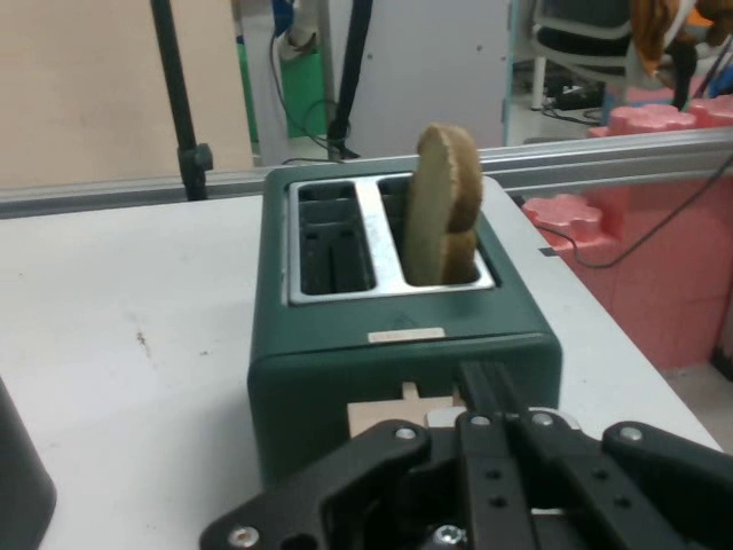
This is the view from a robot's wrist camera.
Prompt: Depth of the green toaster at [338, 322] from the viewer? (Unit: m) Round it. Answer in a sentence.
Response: The camera is 0.28 m from the green toaster at [338, 322].

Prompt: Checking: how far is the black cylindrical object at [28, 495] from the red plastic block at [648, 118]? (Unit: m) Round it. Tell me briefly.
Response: About 1.08 m apart.

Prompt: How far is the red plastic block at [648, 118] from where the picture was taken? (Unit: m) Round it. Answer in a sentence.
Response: The depth is 1.15 m.

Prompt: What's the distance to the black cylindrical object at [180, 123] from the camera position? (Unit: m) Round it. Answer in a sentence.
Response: I'd estimate 0.82 m.

